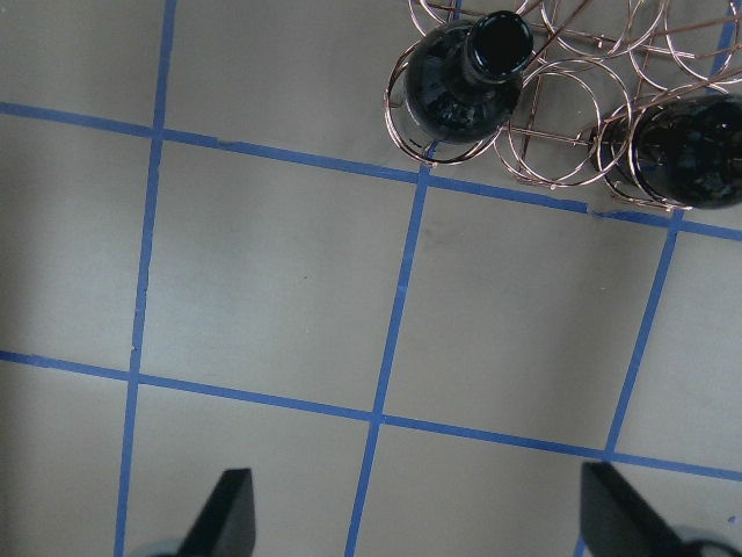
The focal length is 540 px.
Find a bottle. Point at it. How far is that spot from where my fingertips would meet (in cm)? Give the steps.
Where the fingertips would meet: at (414, 476), depth ≈ 16.0 cm
Bottle: at (449, 69), depth ≈ 29.4 cm
Forward = object depth - fingertip depth = 29.4 - 16.0 = 13.4 cm
Right of the fingertips ≈ 2.8 cm
Down from the fingertips ≈ -17.3 cm
Straight-line distance = sqrt(forward^2 + right^2 + down^2) = sqrt(13.4^2 + 2.8^2 + (-17.3)^2) = 22.1 cm
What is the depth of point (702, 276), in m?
0.502
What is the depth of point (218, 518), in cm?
11.7
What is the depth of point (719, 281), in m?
0.502
